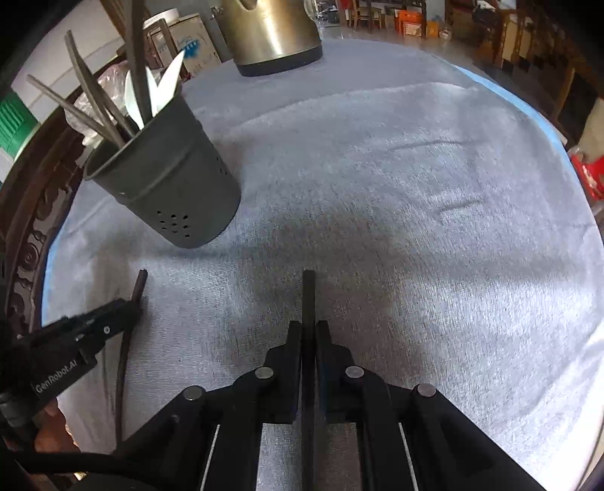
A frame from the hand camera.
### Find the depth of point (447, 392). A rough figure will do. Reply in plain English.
I'd estimate 0.10 m.

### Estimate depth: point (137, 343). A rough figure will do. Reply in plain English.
The camera is 0.14 m from point (137, 343).

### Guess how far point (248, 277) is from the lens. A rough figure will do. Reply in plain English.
Estimated at 0.15 m.

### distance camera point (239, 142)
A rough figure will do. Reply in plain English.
Roughly 0.20 m from the viewpoint.

